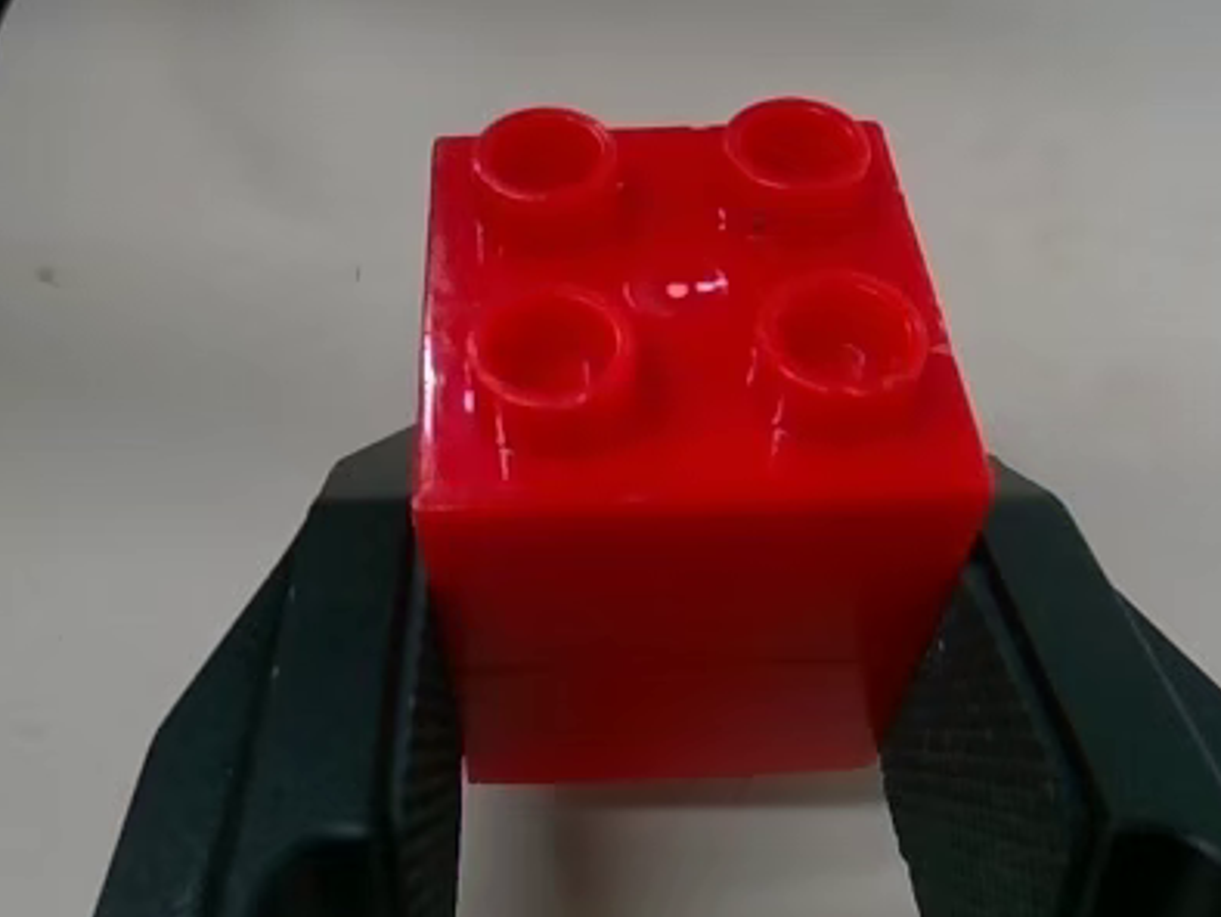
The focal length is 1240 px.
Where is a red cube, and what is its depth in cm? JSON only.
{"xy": [701, 472], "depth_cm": 6.8}
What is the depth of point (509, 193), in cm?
7.8
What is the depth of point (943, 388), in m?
0.072
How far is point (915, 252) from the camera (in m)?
0.079
